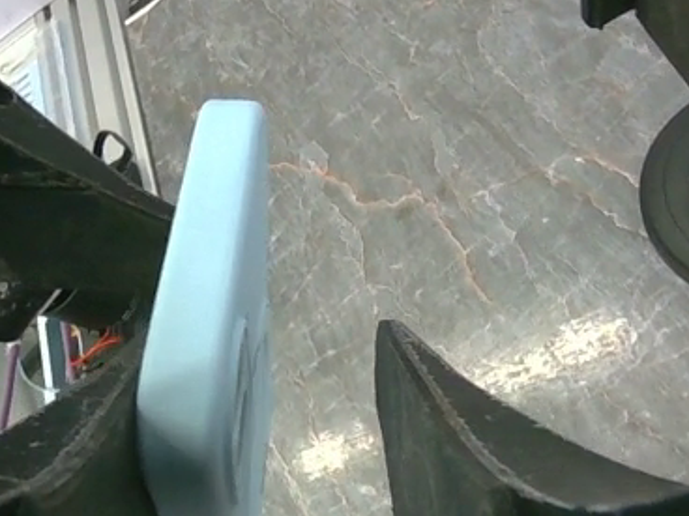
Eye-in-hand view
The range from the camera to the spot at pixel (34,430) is 8.9cm.
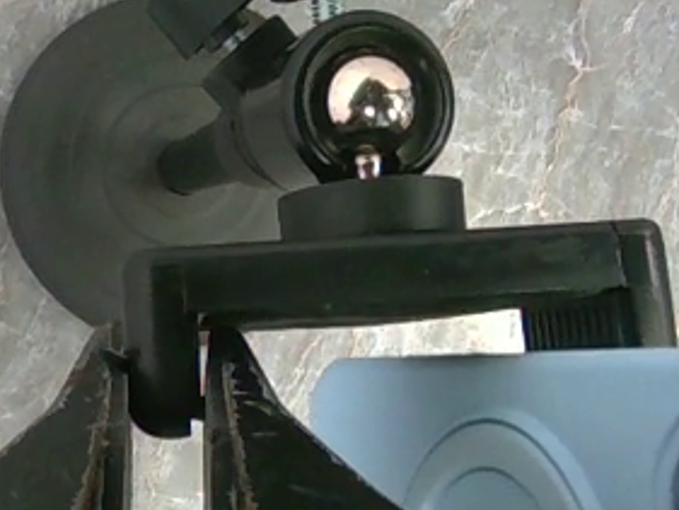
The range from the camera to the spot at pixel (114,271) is 29.6cm.
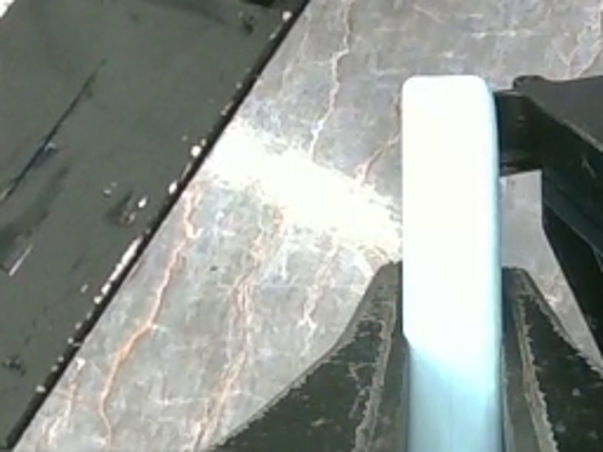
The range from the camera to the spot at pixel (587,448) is 8.0cm.
